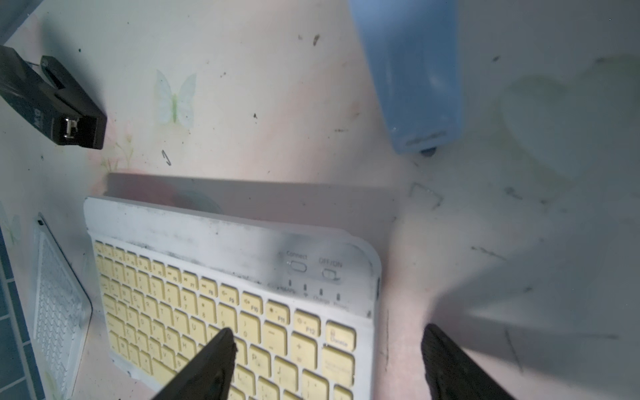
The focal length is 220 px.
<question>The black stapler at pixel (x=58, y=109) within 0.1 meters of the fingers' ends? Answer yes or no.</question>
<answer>No</answer>
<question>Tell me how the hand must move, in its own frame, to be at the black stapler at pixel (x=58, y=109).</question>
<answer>Left 0.204 meters, then up 0.074 meters, then forward 0.121 meters</answer>
